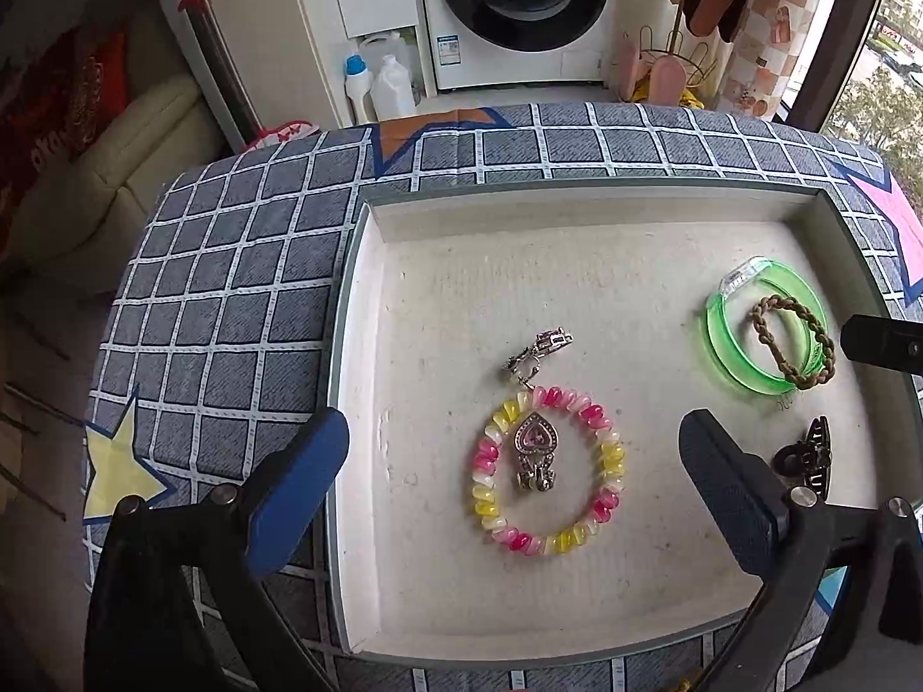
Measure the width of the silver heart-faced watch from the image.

1.6 cm

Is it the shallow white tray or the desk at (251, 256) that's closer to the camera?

the shallow white tray

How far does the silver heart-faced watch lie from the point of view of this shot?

15.8 cm

